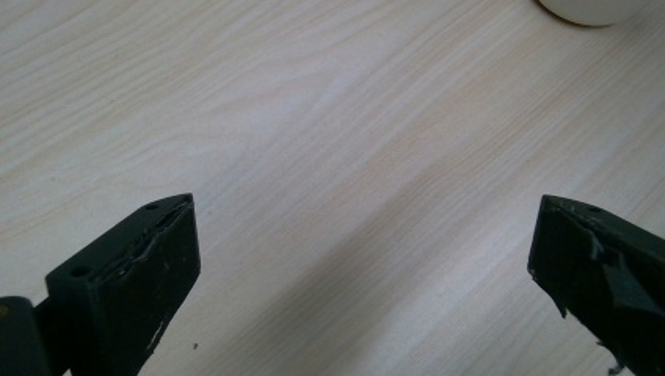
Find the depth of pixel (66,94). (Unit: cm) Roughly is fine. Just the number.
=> 18
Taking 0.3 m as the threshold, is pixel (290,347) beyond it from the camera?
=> Nope
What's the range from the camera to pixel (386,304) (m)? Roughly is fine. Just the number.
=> 0.16
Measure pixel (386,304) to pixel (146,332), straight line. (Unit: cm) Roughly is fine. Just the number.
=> 11
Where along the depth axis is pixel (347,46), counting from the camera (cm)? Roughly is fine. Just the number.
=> 19
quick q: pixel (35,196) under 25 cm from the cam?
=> Yep
